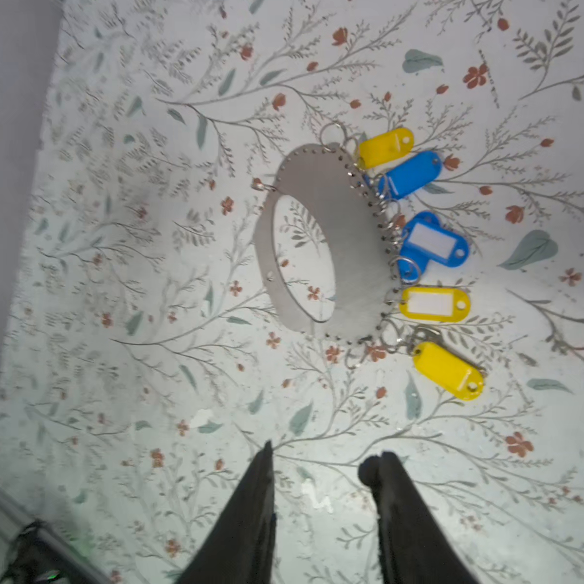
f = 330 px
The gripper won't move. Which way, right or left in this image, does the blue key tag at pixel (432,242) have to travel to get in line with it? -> Left
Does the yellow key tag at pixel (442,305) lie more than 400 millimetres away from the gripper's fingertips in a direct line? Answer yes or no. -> No
